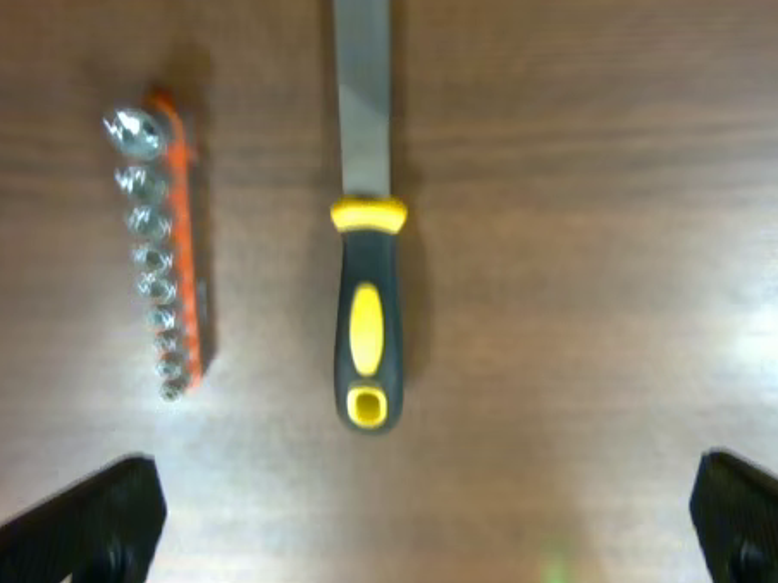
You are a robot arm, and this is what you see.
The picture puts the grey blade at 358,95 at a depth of 7.0 inches.
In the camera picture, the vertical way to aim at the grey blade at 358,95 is up.
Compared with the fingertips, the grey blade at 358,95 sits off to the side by 0.9 inches left.
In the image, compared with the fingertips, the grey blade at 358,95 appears higher.
